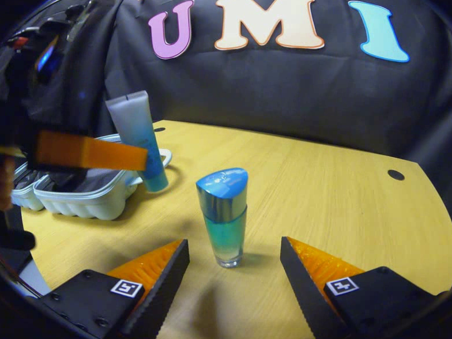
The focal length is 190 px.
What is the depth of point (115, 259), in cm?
19.5
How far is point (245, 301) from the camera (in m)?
0.153
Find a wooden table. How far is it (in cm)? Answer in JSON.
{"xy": [328, 203], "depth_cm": 30.5}
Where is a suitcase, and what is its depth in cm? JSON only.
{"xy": [81, 194], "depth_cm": 21.2}
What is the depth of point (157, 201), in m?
0.326
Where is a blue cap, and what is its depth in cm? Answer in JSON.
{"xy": [225, 215], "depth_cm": 14.7}
